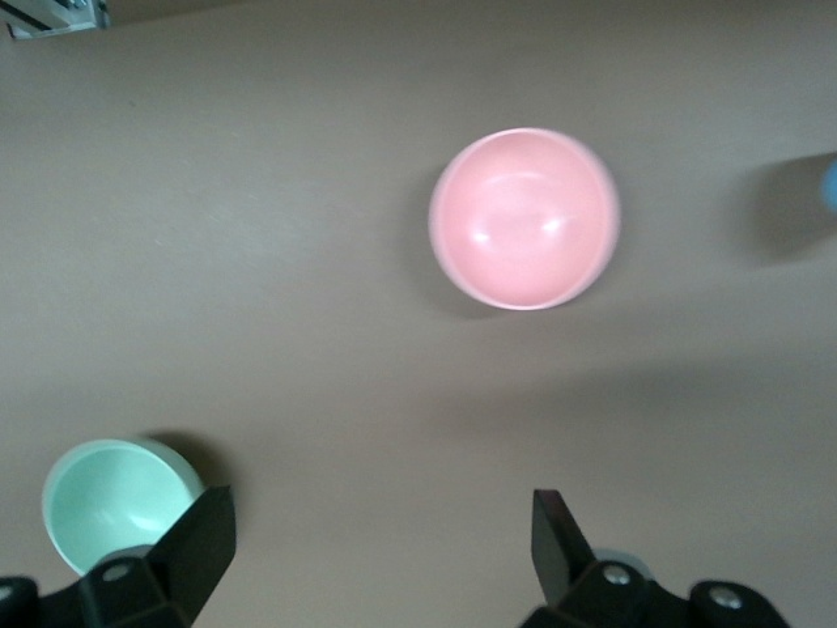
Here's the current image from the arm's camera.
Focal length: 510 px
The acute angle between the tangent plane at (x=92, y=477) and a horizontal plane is 42 deg.
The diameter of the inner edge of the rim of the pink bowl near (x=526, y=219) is 12.9 cm.
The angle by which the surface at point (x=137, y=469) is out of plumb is 73 deg.
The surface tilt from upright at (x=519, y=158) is 46 deg.
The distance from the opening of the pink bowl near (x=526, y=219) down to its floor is 3.8 cm.
